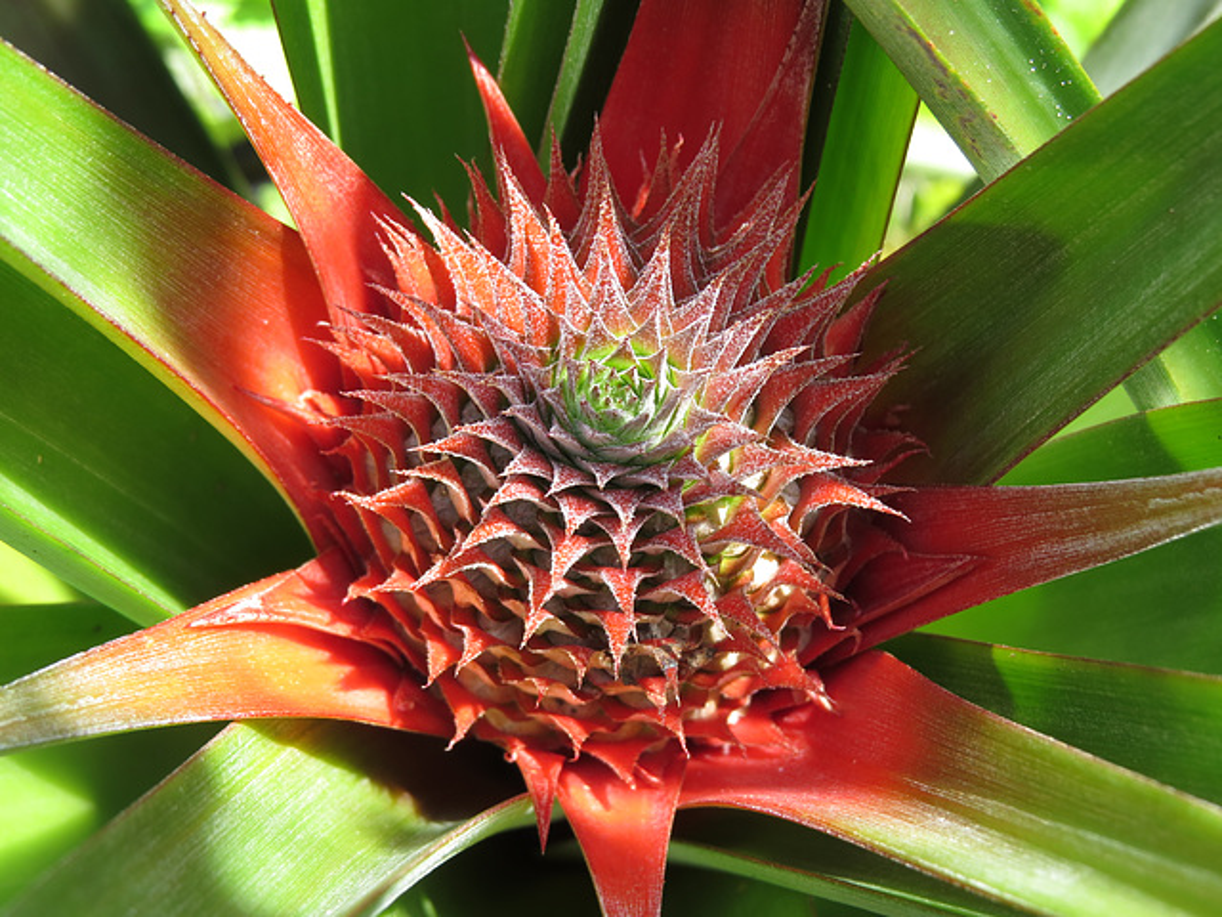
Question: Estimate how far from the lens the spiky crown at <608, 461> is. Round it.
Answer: ~0.24 m

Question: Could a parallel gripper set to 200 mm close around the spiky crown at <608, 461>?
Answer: yes

